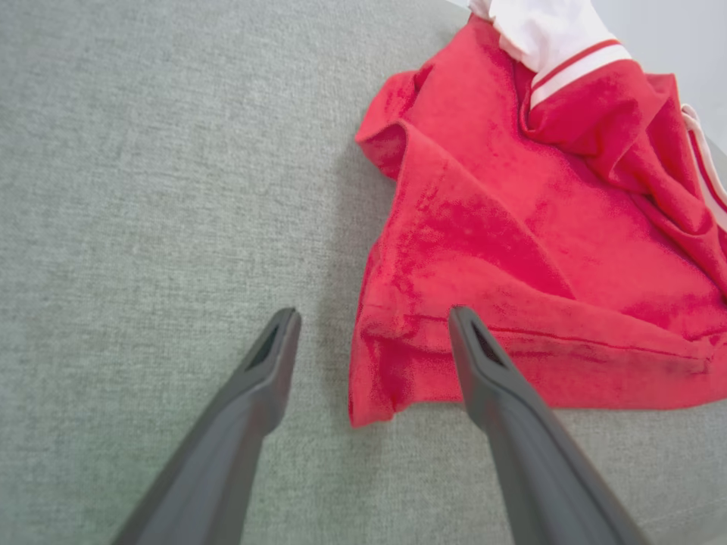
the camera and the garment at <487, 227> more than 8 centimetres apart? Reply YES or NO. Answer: YES
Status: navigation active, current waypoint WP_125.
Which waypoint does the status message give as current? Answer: The current waypoint is WP_125.
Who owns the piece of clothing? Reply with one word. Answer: Unknown
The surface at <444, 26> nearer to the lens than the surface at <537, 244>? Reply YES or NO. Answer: NO
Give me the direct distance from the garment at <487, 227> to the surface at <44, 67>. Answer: approx. 16.9 centimetres
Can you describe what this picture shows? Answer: A rumpled red garment with white parts lies on a grey-green surface, with a dark gripper reaching in from the bottom edge.
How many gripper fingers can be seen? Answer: Two gripper fingers
